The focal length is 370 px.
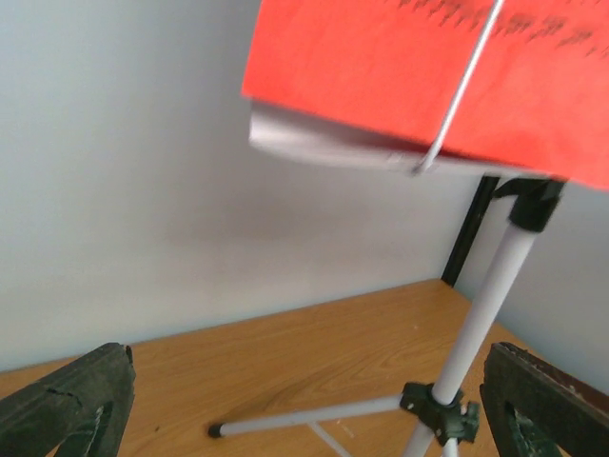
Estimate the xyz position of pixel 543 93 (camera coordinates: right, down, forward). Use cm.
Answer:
(9.4, -5.3, 14.2)

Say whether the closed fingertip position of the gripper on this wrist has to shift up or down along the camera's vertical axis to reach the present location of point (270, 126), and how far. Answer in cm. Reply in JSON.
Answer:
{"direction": "up", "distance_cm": 8.1}

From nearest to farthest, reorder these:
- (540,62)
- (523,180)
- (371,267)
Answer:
(540,62) < (523,180) < (371,267)

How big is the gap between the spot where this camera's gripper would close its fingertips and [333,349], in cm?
63.7

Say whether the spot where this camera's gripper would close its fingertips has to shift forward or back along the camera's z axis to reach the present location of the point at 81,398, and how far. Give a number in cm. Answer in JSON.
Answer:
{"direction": "back", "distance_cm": 2.1}

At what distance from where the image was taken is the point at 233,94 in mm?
528

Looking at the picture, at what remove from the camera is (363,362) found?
68.5 centimetres

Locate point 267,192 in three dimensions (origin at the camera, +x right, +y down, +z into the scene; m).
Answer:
(-0.056, -0.062, 0.629)

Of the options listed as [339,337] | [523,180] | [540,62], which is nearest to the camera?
[540,62]

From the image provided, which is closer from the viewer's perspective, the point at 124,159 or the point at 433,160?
the point at 433,160

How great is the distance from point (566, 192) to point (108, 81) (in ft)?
2.767

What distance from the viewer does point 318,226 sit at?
71.7 cm

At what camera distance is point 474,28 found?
14.4 cm

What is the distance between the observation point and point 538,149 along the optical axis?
145 mm

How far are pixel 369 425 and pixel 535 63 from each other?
56.4cm

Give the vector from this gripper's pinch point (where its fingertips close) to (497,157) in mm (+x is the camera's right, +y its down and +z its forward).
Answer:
(76, -63, 50)

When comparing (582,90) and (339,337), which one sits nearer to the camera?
(582,90)

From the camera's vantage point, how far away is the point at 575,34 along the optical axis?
0.465 ft

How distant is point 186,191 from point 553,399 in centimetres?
54.9

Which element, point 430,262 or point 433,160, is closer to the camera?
point 433,160

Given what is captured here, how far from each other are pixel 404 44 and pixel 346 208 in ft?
1.929

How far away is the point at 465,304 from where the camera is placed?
903 millimetres

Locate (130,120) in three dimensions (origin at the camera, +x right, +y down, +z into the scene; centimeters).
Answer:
(-22.2, -14.2, 48.2)

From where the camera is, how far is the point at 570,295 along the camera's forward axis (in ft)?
2.493

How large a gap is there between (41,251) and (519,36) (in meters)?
0.582

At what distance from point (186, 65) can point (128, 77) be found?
74 millimetres

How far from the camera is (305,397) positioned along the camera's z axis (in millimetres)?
598
